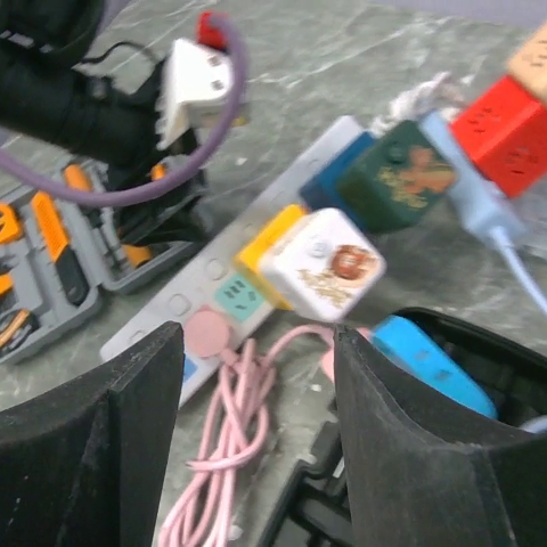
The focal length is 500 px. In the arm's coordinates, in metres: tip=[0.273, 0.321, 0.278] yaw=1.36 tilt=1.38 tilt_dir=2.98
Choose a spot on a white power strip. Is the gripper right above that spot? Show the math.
White power strip: at (207, 284)
Spot straight below the gripper: (354, 460)
Gap right in the image: about -0.105 m
Gap up in the image: about 0.133 m
Image right, in the arm's axes = (cos(yaw), sin(yaw)) = (cos(1.36), sin(1.36)) = (0.209, 0.978)
Image up, in the arm's axes = (-sin(yaw), cos(yaw)) = (-0.978, 0.209)
Move = gap right * image right + gap up * image up = -0.105 * (0.209, 0.978) + 0.133 * (-0.978, 0.209) = (-0.152, -0.075) m
Target = tip + move = (0.273, 0.321) + (-0.152, -0.075) = (0.121, 0.246) m
Distance to move = sqrt((-0.152)^2 + (-0.075)^2) = 0.169 m
Lined up (within 0.02 m)? 0.169 >= 0.02, so no
